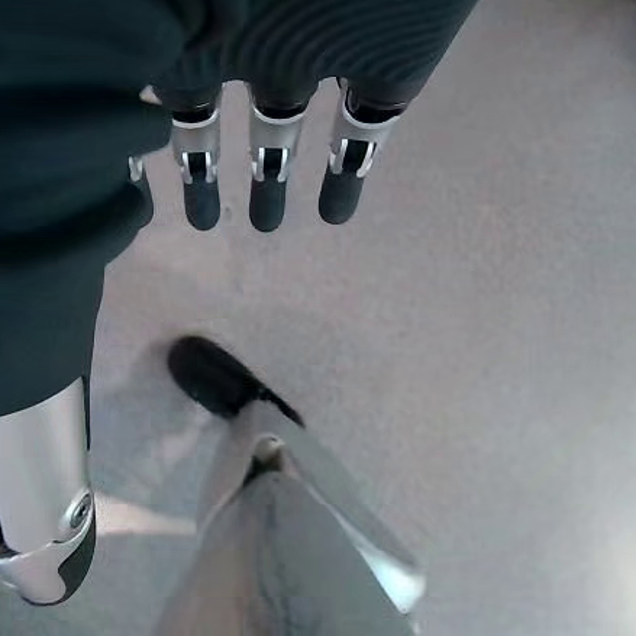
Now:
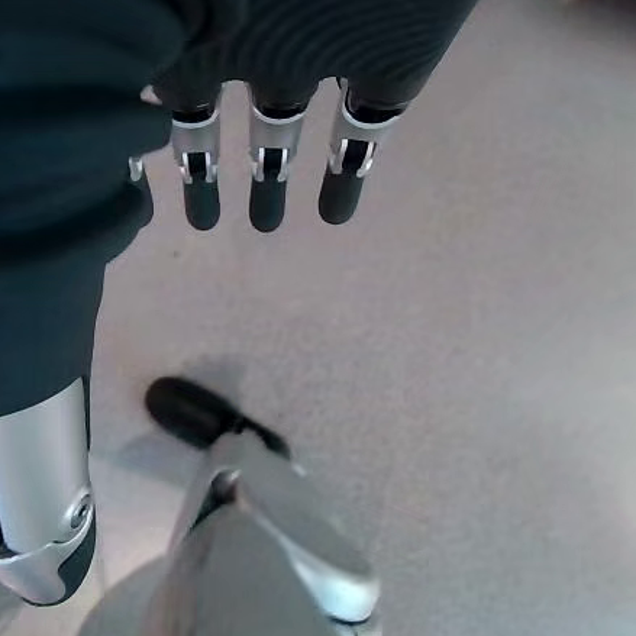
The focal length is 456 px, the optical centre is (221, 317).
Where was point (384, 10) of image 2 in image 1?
on the gripper
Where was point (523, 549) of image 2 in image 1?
[510, 576]
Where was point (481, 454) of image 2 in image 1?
[490, 476]
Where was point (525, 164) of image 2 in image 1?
[596, 201]
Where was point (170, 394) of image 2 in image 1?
[197, 351]
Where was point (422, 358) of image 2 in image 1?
[453, 371]
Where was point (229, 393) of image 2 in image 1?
[255, 363]
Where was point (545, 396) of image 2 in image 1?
[564, 433]
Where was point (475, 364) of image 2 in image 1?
[504, 388]
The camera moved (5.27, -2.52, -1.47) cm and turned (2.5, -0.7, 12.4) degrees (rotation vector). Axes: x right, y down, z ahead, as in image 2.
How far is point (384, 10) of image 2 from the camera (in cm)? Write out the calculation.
In image 1: it moves with the camera, so can't triangulate
Depth ~ 8.0 cm
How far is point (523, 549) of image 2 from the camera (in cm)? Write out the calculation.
In image 1: (510, 576)
Lens distortion: small
Corrected for the turn = (510, 576) rotated by (-2.5, 0.7, -12.4) degrees = (578, 533)
Parallax in x = 578 - 523 = 55 px
Pixels from centre = 578 - 221 = 357 px
Depth = (focal length * move right - pixels from centre * move ahead) / parallax = (456 * 5.27 - 357 * (-1.47)) / 55 = (2403.12 - (-524.79)) / 55 = 2927.91 / 55 = 53.2 cm
